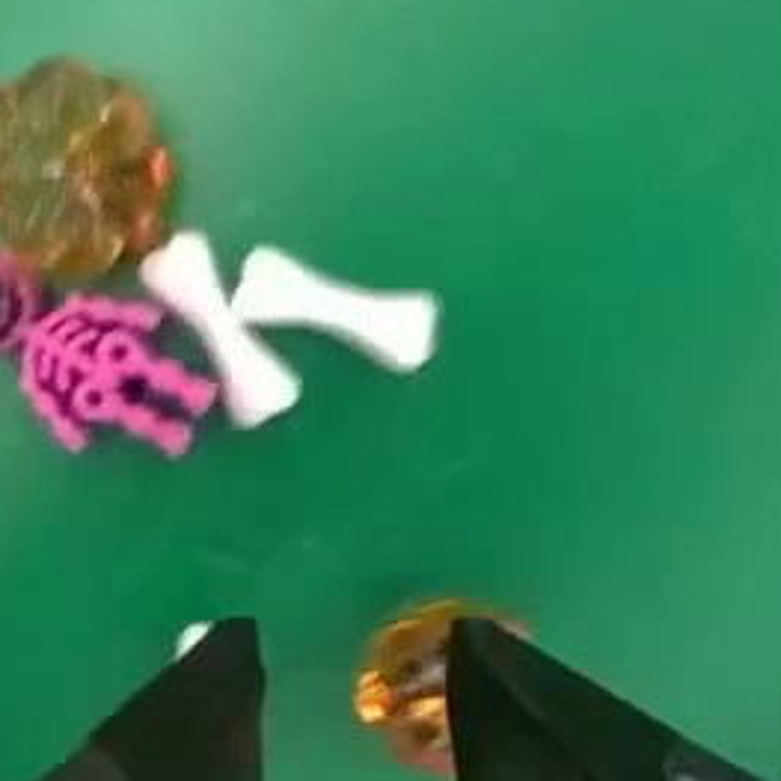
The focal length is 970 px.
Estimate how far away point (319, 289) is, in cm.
11.4
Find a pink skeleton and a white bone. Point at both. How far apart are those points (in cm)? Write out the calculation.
Pink skeleton: pixel (99, 381), depth ≈ 11.3 cm
White bone: pixel (179, 268), depth ≈ 11.3 cm
Difference in the image plane ≈ 1.6 cm
Depth difference = 11.3 − 11.3 = 0.0 cm
Distance = √(difference in the image plane² + depth difference²) = √(1.6² + 0.0²) = 1.6 cm
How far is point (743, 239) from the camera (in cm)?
11.2
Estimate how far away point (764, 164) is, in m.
0.110
